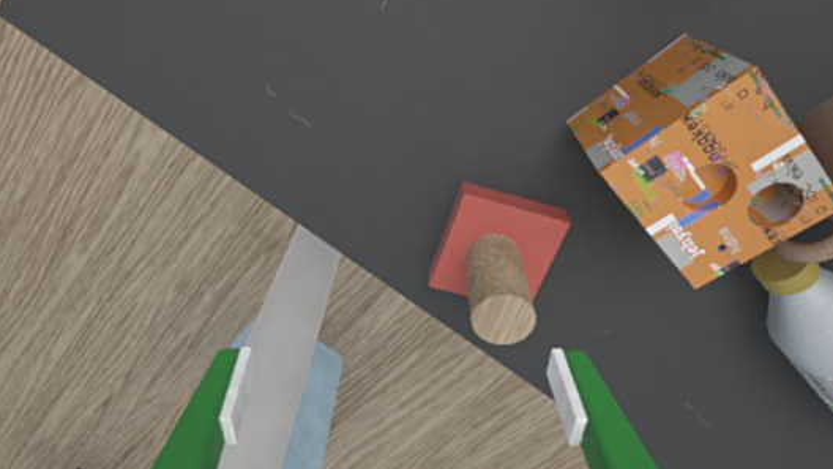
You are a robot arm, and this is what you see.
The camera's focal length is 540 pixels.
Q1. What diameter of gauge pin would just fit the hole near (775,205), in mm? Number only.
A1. 25

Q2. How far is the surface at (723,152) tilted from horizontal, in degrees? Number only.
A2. 0

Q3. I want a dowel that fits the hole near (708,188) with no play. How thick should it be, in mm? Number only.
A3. 26

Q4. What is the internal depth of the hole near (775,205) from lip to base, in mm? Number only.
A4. 21

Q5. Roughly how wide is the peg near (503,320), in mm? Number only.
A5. 34

